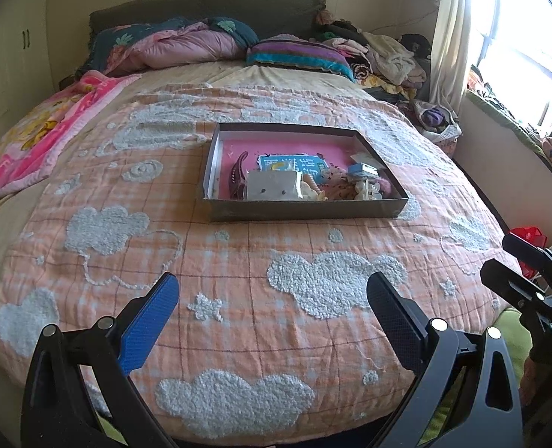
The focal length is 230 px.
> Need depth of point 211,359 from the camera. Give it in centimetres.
18.8
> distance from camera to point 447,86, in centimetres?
120.8
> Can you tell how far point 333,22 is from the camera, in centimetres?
136.6
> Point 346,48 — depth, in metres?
1.259
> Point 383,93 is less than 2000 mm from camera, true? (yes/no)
Yes.
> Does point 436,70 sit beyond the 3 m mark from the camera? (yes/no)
No.
